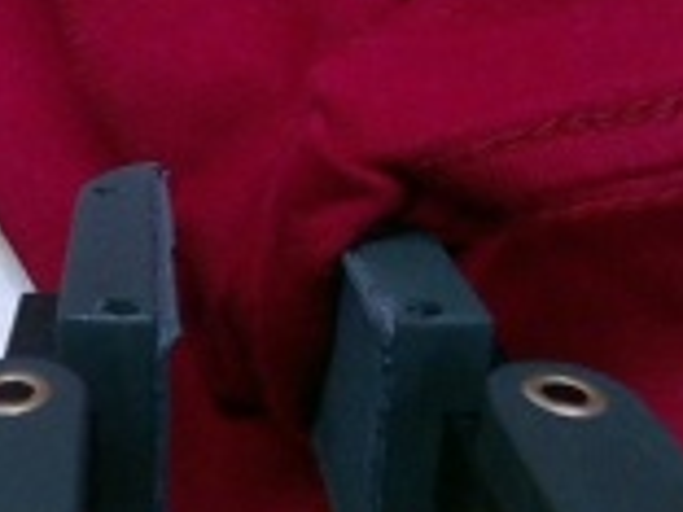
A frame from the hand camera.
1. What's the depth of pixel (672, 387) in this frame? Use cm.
10.3 centimeters, roughly.
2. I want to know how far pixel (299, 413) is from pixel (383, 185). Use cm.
Roughly 2.3 centimeters.
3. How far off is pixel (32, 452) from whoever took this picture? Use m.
0.062 meters from the camera.
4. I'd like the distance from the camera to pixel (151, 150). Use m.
Approximately 0.113 meters.
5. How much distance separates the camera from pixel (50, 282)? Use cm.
Its depth is about 10.7 centimeters.
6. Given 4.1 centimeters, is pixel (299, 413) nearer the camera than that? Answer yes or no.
No.
